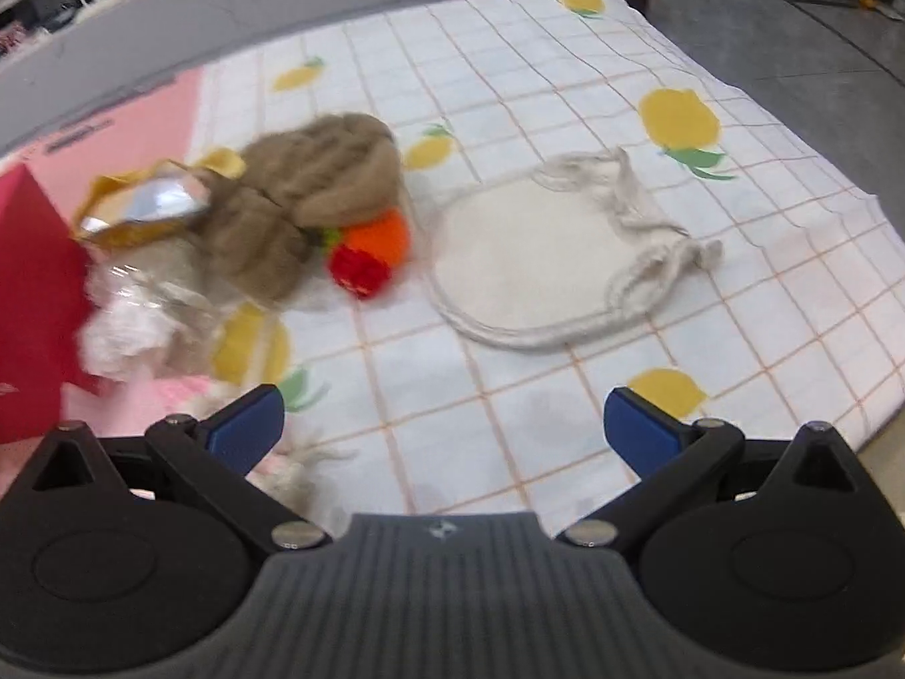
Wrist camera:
Operator: The left gripper takes the red-and-orange crocheted toy and the right gripper takes the cream drawstring pouch, both held across their width. Which gripper is closed further, left arm or right arm?
Robot: left arm
Operator: Would sliding the red-and-orange crocheted toy leftward in the image start closing the horizontal gap to the cream drawstring pouch?
Robot: no
Operator: Reading this image like a line of Arabic text, which would you reach first, the cream drawstring pouch or the red-and-orange crocheted toy?
Robot: the cream drawstring pouch
